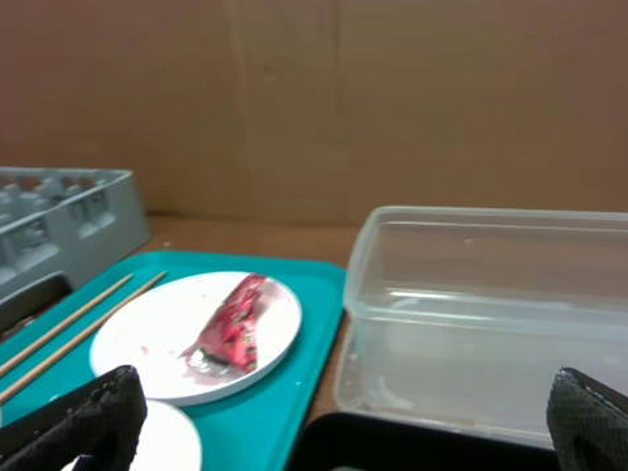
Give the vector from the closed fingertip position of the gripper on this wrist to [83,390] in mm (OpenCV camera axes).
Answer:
(-49, -6, -13)

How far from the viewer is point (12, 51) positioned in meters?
0.698

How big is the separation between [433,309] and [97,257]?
1.397ft

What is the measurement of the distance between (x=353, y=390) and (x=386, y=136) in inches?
14.20

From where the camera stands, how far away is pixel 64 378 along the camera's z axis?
384 mm

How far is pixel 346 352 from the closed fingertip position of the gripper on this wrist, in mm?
294

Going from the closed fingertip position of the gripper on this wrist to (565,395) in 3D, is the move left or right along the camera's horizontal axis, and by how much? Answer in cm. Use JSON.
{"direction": "right", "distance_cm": 4.6}

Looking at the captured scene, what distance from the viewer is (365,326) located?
0.281m

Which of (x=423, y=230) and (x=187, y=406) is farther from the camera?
(x=423, y=230)

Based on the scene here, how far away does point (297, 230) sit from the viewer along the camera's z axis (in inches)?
25.53

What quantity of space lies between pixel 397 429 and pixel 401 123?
0.416 m

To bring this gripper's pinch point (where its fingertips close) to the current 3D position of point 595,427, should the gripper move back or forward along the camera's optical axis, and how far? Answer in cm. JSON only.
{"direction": "back", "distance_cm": 2.1}

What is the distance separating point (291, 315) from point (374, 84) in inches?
12.87

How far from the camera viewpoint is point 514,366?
266 mm

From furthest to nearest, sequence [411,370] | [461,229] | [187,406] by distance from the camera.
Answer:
[461,229]
[187,406]
[411,370]

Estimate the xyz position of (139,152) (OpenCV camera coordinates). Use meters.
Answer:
(-0.281, -0.135, 0.708)

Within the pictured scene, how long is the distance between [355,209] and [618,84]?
1.209 ft

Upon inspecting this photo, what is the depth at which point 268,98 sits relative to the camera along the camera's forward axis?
23.80 inches

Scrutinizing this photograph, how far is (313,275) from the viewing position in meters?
0.510

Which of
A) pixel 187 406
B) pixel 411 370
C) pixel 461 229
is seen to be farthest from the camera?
pixel 461 229

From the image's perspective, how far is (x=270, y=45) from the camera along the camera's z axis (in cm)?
57.1

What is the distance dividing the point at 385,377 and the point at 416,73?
39.4cm

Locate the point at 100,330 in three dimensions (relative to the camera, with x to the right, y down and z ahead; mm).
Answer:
(-196, 88, 405)

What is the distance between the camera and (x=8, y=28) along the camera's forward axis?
68.3cm

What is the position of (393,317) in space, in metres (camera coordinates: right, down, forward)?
(0.051, 0.052, 0.270)

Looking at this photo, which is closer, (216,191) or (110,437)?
(110,437)

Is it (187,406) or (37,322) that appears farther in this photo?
(37,322)
